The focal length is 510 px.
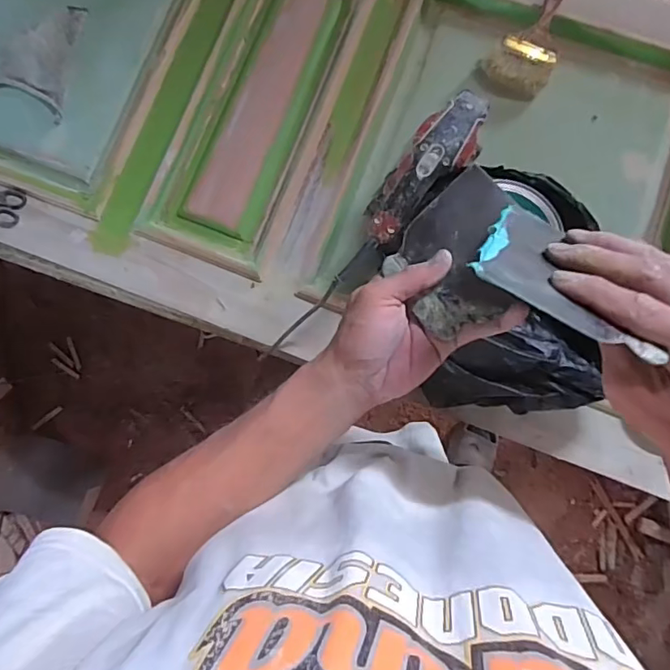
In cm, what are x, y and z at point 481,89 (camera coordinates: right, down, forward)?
(23.0, -40.0, 80.4)

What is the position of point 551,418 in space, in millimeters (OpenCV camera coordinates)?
(301, 112, 763)

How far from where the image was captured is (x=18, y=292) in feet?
4.865

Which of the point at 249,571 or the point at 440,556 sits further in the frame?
the point at 440,556

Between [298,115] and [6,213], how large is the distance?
500mm

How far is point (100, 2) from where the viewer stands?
0.786 metres

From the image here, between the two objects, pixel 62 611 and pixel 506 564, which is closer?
pixel 62 611

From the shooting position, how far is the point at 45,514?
1.443 meters

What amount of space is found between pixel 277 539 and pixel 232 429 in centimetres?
11.6

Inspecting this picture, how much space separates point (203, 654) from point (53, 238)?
0.715m

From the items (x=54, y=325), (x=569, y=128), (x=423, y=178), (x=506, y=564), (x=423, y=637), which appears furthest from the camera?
(x=54, y=325)

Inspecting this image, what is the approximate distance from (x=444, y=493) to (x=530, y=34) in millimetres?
720

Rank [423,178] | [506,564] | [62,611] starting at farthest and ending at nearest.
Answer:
[423,178] → [506,564] → [62,611]

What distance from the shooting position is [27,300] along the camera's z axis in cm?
150.5

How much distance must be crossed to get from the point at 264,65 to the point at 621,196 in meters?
0.618

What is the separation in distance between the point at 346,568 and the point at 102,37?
89.5cm

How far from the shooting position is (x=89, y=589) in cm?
33.1

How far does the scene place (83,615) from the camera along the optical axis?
0.316 m

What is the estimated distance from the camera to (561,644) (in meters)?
0.298

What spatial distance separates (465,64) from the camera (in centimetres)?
79.9

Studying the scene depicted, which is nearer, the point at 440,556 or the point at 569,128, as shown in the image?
the point at 440,556

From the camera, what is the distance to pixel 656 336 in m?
0.318

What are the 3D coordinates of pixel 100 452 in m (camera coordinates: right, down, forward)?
(-0.716, 0.345, 1.505)
